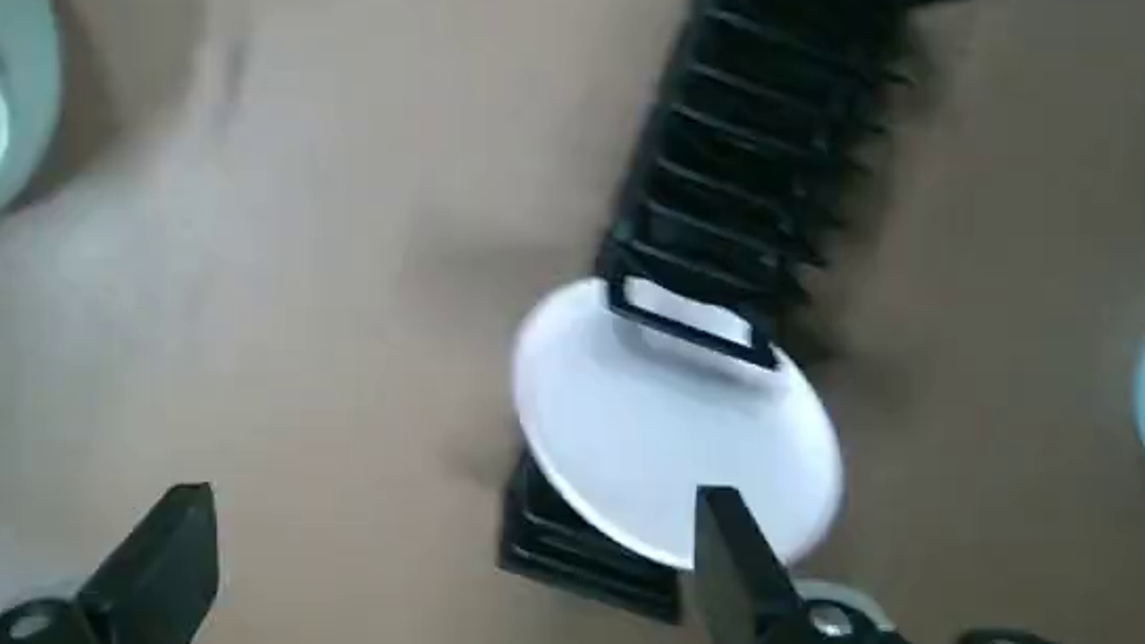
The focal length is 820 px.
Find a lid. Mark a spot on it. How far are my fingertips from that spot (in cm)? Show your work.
Where the fingertips would meet: at (461, 493), depth ~ 15.6 cm
Lid: at (636, 415), depth ~ 44.7 cm
Ahead = object depth - fingertip depth = 44.7 - 15.6 = 29.1 cm
Right of the fingertips ~ 8.0 cm
Down from the fingertips ~ 6.0 cm
Straight-line distance = sqrt(ahead**2 + right**2 + down**2) = sqrt(29.1**2 + 8.0**2 + 6.0**2) = 30.8 cm
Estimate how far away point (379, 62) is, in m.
0.501
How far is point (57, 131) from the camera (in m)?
0.520
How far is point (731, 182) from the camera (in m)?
0.461
